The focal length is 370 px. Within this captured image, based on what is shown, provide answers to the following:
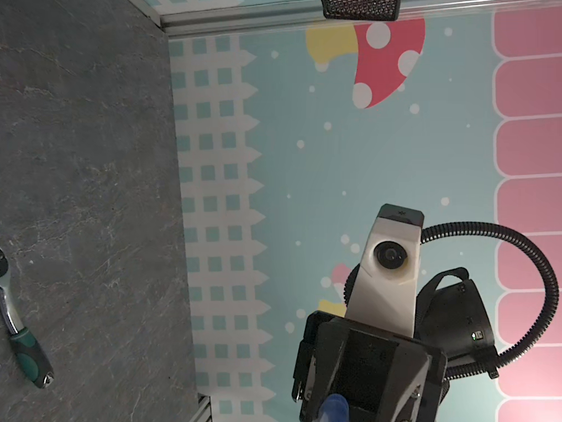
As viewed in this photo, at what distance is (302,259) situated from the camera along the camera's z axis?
76.9cm

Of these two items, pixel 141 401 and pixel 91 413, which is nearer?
pixel 91 413

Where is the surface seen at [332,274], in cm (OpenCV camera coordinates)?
(11.1, 12.5, 75.5)

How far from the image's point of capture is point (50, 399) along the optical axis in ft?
1.434

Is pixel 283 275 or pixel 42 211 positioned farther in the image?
pixel 283 275

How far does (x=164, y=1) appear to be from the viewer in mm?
746

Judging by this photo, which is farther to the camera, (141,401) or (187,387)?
(187,387)

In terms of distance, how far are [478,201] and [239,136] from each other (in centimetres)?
49.7

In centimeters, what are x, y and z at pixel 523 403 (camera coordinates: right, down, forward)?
(49.2, 36.6, 66.6)

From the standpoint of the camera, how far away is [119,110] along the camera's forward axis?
23.96 inches

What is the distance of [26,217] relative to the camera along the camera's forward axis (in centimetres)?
43.4

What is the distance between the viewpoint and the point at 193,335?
82.5 cm

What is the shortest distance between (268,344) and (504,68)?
2.298 ft

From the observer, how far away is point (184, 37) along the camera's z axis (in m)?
0.815

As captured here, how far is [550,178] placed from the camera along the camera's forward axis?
66.1cm

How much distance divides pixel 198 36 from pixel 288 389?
0.710 m

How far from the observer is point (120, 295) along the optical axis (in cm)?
56.8

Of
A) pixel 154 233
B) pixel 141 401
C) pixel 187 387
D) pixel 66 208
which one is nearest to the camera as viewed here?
pixel 66 208

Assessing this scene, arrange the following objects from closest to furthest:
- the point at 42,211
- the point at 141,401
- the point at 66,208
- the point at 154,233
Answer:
the point at 42,211
the point at 66,208
the point at 141,401
the point at 154,233

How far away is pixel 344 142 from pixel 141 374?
530mm

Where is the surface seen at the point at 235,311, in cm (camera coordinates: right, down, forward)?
(-9.4, 20.5, 80.3)

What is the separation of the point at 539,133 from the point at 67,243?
0.793 m

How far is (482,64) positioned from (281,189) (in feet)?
1.483
